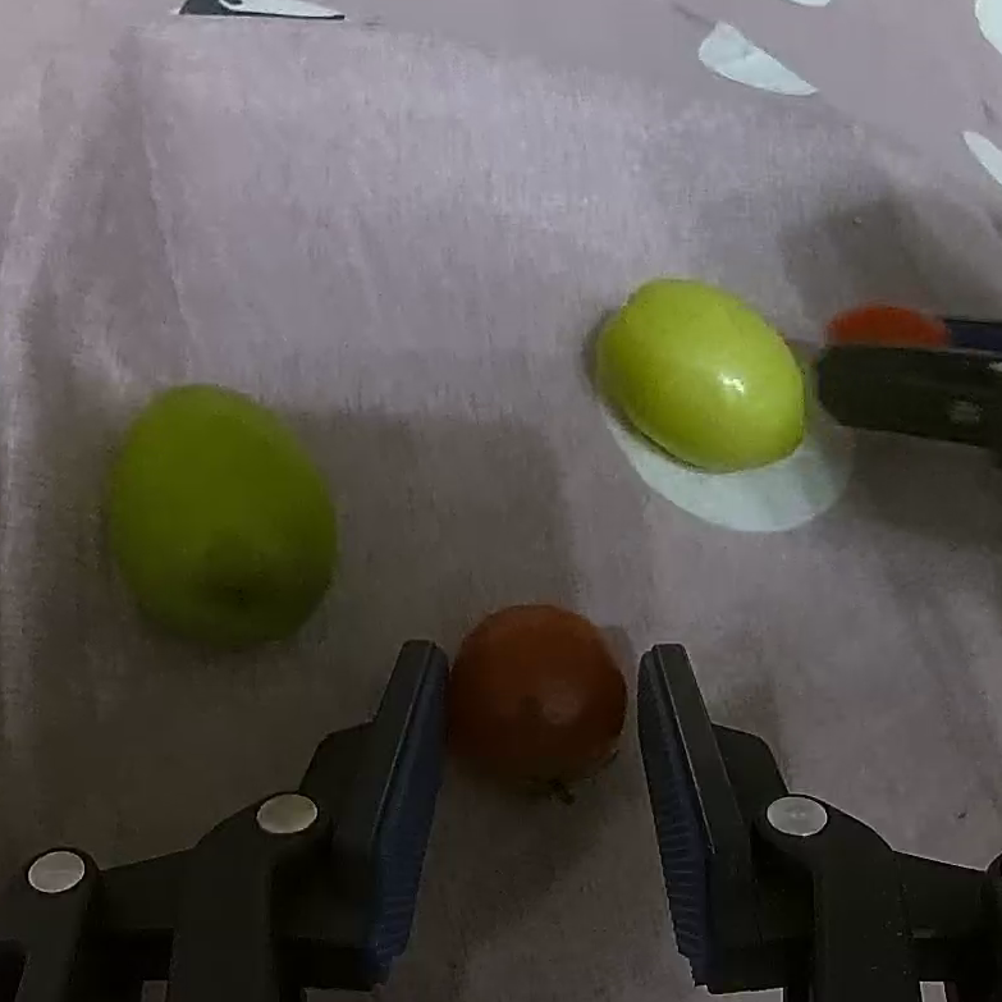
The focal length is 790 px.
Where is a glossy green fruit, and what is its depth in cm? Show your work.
Pixel: (701, 374)
Edge pixels: (624, 302), (783, 461)
Size in pixels = √((783 − 624)² + (461 − 302)²) = 225 px
Physical size ≈ 4.7 cm
Depth = focal length × physical size / size in pixels = 790 × 4.7 / 225 = 16.5 cm
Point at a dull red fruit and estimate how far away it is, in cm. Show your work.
Pixel: (541, 698)
Edge pixels: (454, 696), (628, 703)
Size in pixels = √((628 − 454)² + (703 − 696)²) = 174 px
Physical size ≈ 2.6 cm
Depth = focal length × physical size / size in pixels = 790 × 2.6 / 174 = 11.8 cm
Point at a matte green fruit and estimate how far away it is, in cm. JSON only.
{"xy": [222, 515], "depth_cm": 10.3}
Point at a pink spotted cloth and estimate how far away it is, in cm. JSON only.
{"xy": [433, 167], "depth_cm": 18.0}
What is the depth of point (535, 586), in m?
0.143
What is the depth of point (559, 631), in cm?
11.7
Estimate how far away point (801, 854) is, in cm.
7.1
